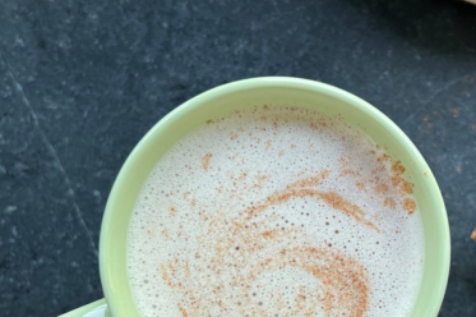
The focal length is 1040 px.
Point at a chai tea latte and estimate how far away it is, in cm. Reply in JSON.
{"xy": [275, 252], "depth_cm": 29.9}
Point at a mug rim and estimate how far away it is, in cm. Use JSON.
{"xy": [129, 307], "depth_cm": 29.2}
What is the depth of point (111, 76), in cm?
34.5
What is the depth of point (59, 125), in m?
0.344
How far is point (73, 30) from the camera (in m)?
0.347
